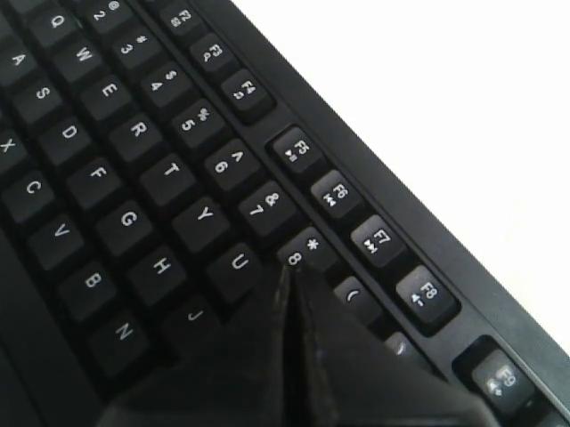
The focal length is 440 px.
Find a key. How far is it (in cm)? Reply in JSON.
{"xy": [234, 273], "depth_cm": 12.8}
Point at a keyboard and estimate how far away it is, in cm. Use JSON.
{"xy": [175, 164], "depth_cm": 14.1}
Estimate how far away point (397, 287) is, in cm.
12.3
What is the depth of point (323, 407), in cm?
5.4
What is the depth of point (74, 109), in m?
0.152
